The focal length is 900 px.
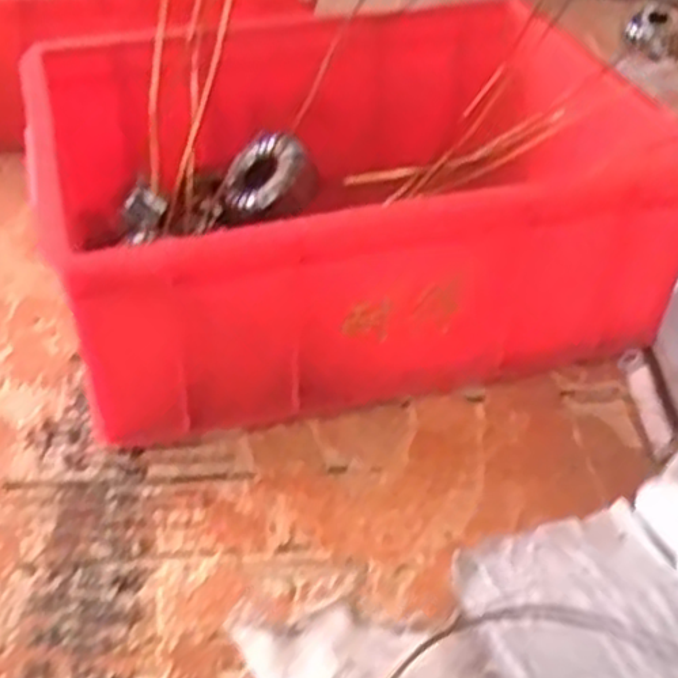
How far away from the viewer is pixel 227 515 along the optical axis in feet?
1.712

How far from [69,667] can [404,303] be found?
27.9 cm

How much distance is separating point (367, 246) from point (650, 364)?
228mm

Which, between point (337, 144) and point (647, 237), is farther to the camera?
point (337, 144)

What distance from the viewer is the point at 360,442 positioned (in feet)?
1.879

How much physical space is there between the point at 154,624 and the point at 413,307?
0.240 meters

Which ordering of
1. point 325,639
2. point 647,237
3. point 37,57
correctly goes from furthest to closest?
point 37,57 > point 647,237 > point 325,639

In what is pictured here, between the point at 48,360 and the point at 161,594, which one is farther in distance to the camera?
the point at 48,360

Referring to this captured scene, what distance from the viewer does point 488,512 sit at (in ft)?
1.731

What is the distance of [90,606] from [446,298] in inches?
10.81

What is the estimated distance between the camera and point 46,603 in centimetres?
47.3

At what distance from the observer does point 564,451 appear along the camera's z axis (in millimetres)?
570

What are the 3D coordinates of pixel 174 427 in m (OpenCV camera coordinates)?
(-0.103, 0.056, 0.560)

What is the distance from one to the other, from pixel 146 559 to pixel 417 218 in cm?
24.4

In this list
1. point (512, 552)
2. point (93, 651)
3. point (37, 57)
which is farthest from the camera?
point (37, 57)

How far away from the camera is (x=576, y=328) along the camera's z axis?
0.604 metres

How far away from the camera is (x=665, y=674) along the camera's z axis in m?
0.445

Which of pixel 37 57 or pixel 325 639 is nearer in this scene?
pixel 325 639

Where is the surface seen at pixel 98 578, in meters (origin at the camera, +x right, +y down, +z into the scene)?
(-0.132, 0.132, 0.485)

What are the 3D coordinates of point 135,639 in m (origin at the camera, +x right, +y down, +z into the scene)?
(-0.106, 0.156, 0.458)

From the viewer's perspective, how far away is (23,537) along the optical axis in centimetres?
50.5

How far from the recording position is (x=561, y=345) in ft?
1.998

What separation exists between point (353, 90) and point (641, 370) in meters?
0.329
